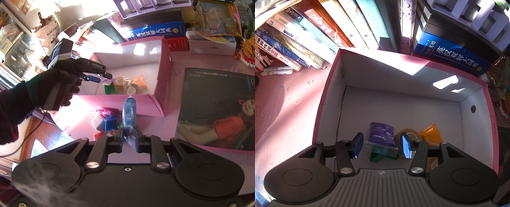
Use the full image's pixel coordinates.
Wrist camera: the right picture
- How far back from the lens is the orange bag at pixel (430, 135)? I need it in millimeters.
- It's roughly 212mm from the lens.
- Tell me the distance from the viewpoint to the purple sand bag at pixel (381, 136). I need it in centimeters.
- Depth: 17.8cm.
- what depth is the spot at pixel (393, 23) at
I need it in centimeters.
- Maybe 19.3cm.
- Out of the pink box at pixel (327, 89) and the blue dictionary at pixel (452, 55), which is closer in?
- the pink box
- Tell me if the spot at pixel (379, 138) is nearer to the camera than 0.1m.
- No
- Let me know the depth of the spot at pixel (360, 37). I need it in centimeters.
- 19.5cm.
